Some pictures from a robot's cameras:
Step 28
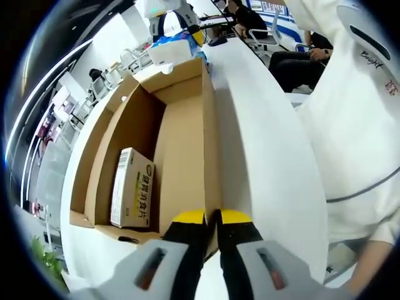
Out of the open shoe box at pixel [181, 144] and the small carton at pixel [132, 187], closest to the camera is the small carton.
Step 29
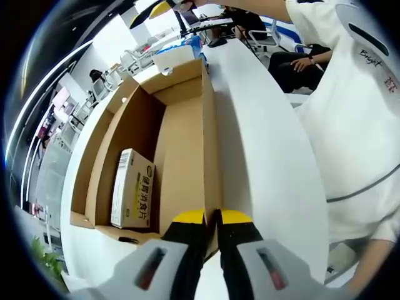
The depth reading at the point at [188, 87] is 0.26 meters.
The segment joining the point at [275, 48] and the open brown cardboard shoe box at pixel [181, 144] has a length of 2.49 meters.
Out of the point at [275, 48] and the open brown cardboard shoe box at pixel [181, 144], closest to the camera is the open brown cardboard shoe box at pixel [181, 144].
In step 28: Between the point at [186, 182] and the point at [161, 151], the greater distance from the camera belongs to the point at [161, 151].
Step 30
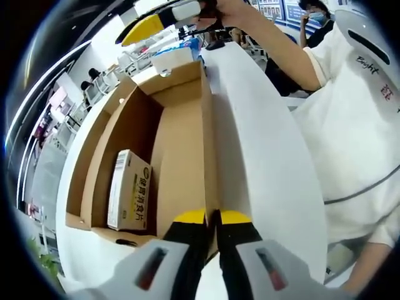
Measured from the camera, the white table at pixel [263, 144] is 0.20 meters away.
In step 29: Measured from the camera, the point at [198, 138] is 0.23 meters away.
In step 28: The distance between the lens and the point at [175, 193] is 0.19 meters.
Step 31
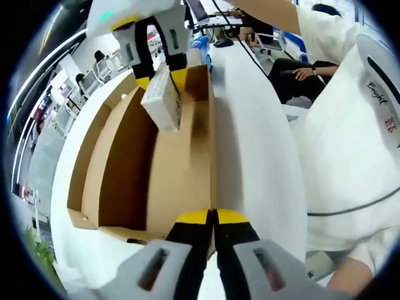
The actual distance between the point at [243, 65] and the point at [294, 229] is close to 0.45 meters.
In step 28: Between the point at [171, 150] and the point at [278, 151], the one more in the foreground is the point at [278, 151].
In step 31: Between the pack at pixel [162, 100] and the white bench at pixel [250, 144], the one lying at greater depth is the white bench.
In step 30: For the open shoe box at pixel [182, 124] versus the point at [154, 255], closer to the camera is the point at [154, 255].
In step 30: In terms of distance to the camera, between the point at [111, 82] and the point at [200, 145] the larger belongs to the point at [111, 82].
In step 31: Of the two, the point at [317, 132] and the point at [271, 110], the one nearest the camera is the point at [317, 132].
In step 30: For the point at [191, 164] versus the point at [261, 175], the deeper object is the point at [191, 164].
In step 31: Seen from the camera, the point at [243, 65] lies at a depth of 0.35 meters.
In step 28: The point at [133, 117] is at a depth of 0.22 meters.
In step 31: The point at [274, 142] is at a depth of 0.22 meters.
